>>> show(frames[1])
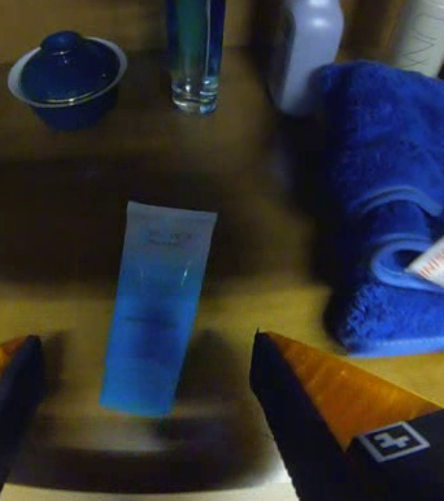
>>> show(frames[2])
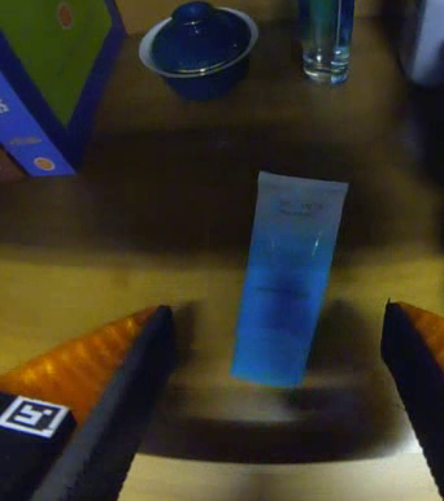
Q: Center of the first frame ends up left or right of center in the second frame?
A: Right
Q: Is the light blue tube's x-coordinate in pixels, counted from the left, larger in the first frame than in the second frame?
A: No
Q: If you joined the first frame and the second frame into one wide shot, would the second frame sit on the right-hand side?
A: No
